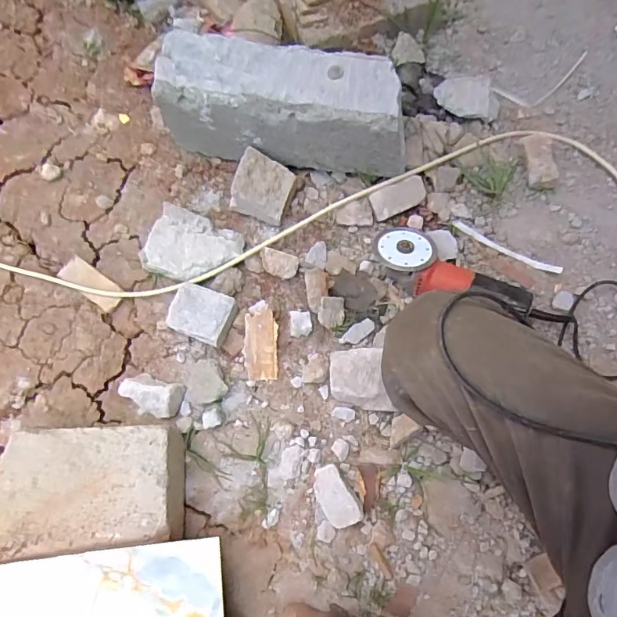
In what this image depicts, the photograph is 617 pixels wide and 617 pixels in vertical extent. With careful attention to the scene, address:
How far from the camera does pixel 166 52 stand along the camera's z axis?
812 mm

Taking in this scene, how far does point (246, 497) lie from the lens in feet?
2.45

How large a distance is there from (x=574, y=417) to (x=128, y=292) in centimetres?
72.7

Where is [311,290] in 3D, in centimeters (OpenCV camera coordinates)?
(0.7, -2.7, 82.6)

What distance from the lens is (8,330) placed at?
2.750 ft

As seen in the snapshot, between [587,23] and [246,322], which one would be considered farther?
[587,23]

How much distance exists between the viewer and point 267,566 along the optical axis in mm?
707

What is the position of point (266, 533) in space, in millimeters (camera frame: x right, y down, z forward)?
(-70, 374, 727)

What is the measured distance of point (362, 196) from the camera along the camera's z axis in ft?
2.88

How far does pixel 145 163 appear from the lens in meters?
0.94

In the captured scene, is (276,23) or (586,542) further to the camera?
(276,23)

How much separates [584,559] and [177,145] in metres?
0.92

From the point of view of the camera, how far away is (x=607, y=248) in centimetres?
83.8

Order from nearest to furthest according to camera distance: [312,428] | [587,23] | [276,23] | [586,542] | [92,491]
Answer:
1. [586,542]
2. [92,491]
3. [312,428]
4. [276,23]
5. [587,23]

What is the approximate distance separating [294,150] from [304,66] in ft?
0.43

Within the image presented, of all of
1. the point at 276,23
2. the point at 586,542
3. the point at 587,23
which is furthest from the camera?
the point at 587,23

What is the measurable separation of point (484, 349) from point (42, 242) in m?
0.80

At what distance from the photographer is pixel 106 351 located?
83.3 centimetres

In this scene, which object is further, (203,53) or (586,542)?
(203,53)

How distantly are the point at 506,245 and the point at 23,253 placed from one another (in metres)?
0.87

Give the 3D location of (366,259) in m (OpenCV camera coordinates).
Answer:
(0.108, -0.085, 0.871)

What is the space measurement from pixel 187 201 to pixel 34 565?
651mm

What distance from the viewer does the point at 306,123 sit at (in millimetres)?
802
